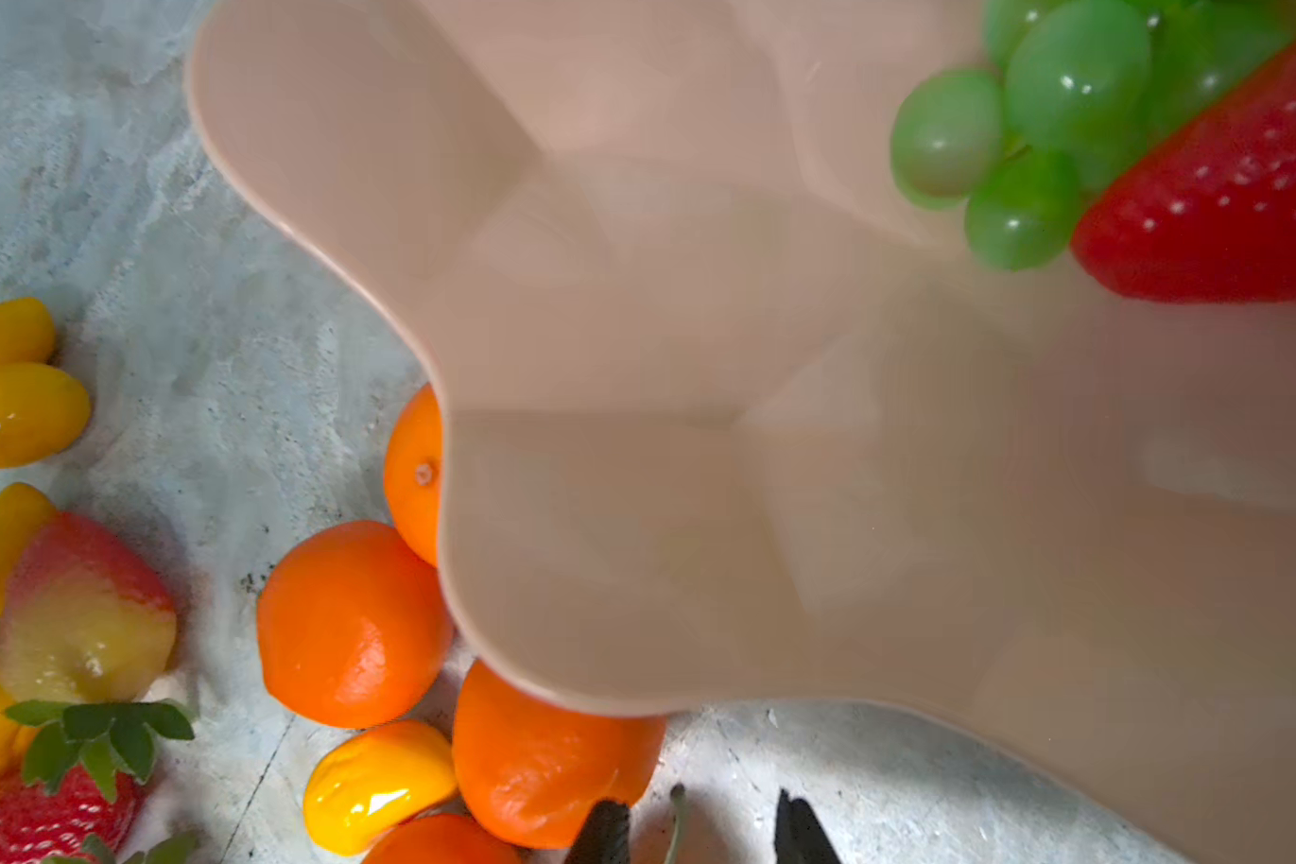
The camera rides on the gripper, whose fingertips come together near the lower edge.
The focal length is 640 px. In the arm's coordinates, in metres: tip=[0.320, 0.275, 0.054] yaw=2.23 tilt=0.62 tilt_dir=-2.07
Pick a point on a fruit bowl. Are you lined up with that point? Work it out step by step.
Fruit bowl: at (1190, 546)
Spot straight below the gripper: (748, 736)
Gap right in the picture: about 0.071 m
Gap up in the picture: about 0.039 m
Picture right, in the arm's axes = (cos(yaw), sin(yaw)) = (cos(2.23), sin(2.23)) = (-0.612, 0.790)
Picture up, in the arm's axes = (-sin(yaw), cos(yaw)) = (-0.790, -0.612)
Move = gap right * picture right + gap up * picture up = 0.071 * (-0.612, 0.790) + 0.039 * (-0.790, -0.612) = (-0.074, 0.032) m
Target = tip + move = (0.320, 0.275) + (-0.074, 0.032) = (0.246, 0.307) m
Length of the move = sqrt((-0.074)^2 + 0.032^2) = 0.081 m
Lined up (within 0.02 m)? 0.081 >= 0.02, so no
